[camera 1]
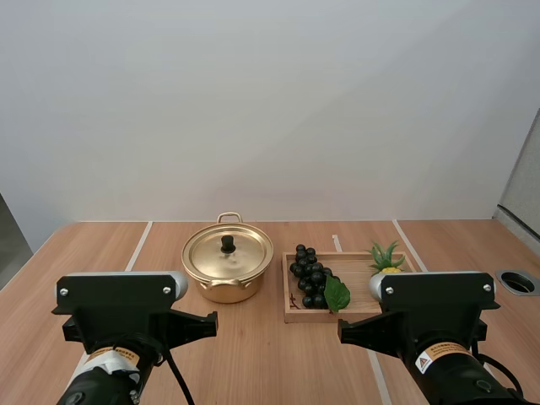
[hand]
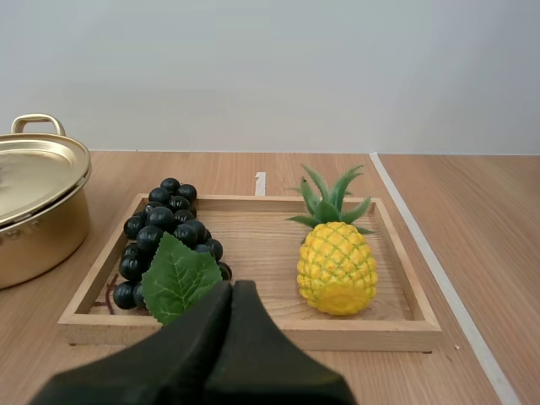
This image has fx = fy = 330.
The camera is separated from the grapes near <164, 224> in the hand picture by 9.8 inches.
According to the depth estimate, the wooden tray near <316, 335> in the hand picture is 8.8 inches from the camera.
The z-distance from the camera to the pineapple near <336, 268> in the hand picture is 8.5 inches.
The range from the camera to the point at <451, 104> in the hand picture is 17.5 inches.
